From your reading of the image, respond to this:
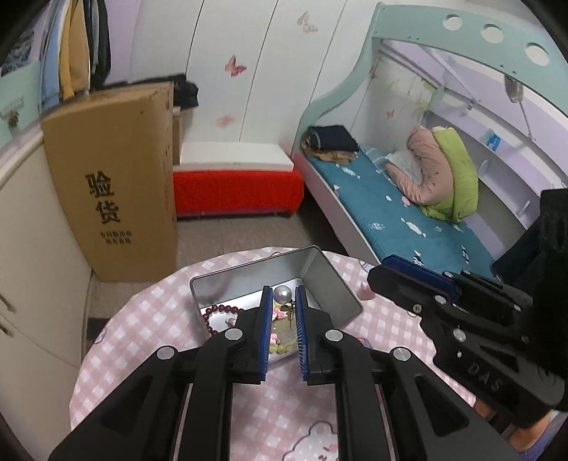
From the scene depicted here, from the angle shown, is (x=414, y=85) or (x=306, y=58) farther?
(x=414, y=85)

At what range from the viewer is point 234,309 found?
0.234m

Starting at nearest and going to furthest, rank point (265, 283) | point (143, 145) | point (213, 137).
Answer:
point (265, 283), point (143, 145), point (213, 137)

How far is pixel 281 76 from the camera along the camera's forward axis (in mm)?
1123

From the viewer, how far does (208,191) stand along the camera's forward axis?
1.140m

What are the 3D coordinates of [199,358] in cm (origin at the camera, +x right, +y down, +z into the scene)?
(-2.9, 4.3, 6.3)

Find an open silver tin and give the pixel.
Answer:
[331, 284]

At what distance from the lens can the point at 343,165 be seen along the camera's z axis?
4.435 feet

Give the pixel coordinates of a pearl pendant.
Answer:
[283, 295]

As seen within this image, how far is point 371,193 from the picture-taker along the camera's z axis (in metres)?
1.179

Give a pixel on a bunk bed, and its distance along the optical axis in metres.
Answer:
(392, 212), 1.092 metres

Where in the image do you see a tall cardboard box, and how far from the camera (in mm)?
(116, 187), 578 mm

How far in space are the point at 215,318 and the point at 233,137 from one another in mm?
1340

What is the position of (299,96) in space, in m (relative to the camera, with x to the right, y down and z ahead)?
(0.095, -0.868, 1.248)

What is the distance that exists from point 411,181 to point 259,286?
1.389 m

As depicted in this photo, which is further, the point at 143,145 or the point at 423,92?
the point at 423,92

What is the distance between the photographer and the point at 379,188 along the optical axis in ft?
4.144

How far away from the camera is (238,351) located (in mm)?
72

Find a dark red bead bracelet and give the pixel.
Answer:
[216, 312]

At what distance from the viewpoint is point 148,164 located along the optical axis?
0.577m

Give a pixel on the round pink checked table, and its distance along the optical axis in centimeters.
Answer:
[148, 319], 20.1 centimeters

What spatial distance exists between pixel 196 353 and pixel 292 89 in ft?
4.837

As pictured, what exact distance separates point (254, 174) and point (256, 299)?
100.5 centimetres
